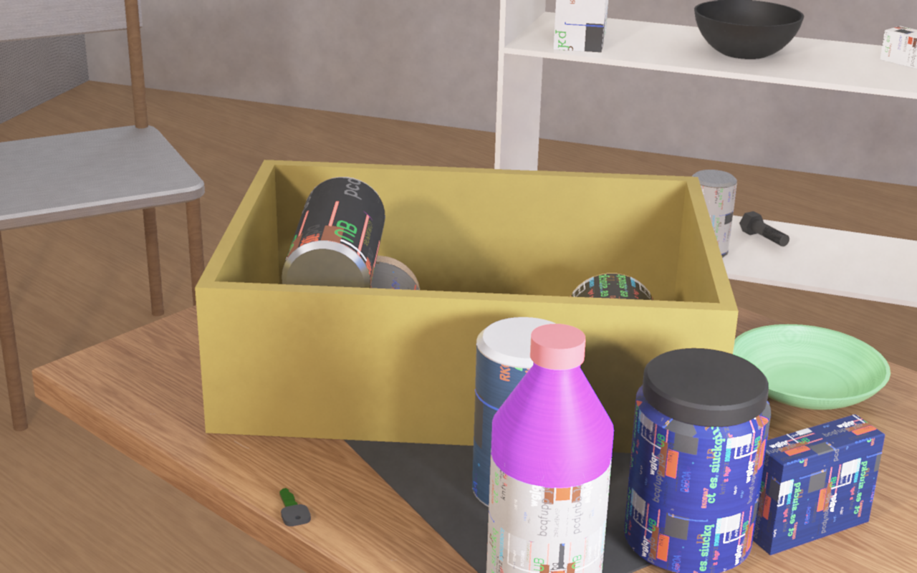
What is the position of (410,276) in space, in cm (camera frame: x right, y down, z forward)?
(-4.0, -0.9, 109.5)

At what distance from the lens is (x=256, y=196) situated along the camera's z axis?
1.09 meters

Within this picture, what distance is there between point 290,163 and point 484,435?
0.38 metres

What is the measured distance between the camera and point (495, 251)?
3.876ft

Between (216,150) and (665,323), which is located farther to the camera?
(216,150)

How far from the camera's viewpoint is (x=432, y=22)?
4234 millimetres

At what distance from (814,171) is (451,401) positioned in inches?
129.60

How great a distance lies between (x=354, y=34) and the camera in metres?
4.34

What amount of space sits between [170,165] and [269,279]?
5.288 ft

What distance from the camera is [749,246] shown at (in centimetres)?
202.5

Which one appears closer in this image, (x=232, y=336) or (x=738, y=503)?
(x=738, y=503)

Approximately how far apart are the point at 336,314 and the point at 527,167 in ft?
4.08

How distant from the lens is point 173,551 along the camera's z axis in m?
2.29

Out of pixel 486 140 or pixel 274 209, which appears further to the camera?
pixel 486 140

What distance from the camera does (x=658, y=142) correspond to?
4.16m

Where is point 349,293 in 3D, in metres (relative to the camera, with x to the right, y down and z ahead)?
(-0.077, 0.005, 0.931)

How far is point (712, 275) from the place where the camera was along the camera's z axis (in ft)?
3.18
